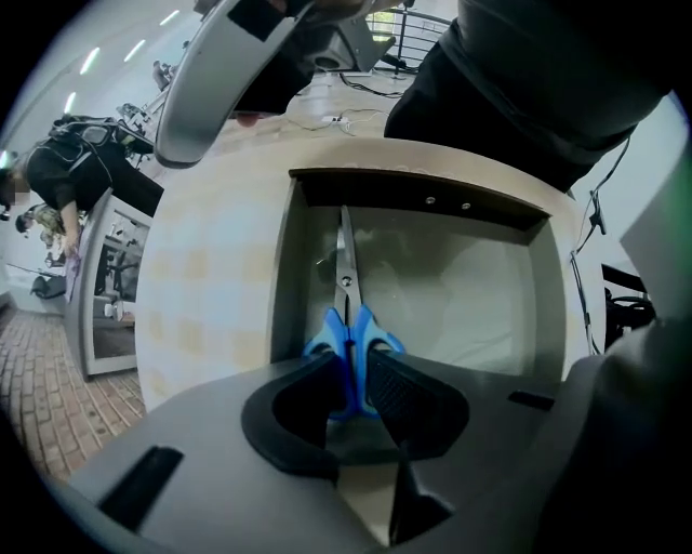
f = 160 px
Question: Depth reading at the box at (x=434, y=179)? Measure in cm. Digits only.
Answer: 9.8

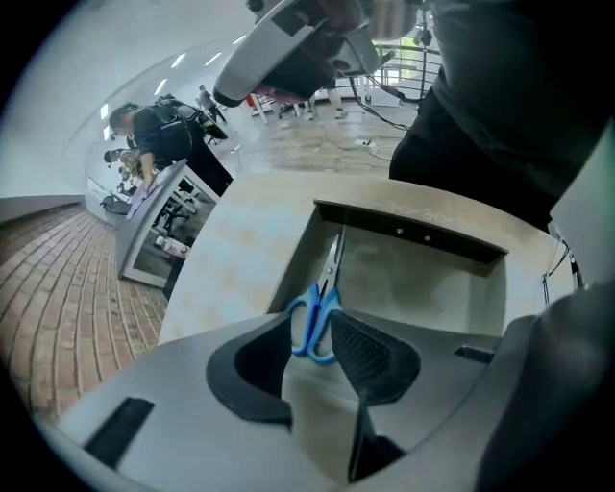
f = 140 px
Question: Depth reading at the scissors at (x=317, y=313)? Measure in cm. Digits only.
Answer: 14.2

